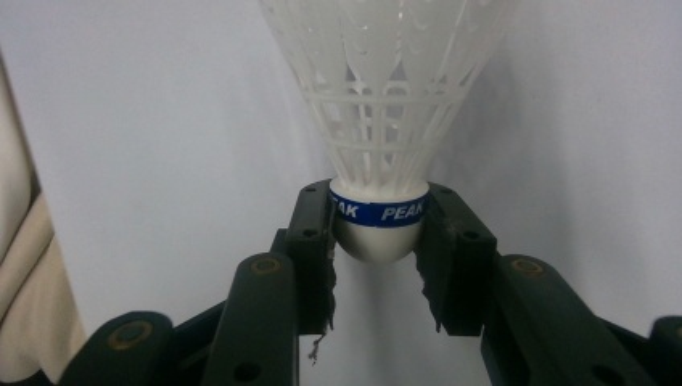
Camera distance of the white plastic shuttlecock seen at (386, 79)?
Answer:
about 55 mm
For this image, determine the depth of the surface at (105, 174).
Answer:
about 131 mm
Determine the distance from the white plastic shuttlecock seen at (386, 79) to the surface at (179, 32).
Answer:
about 103 mm
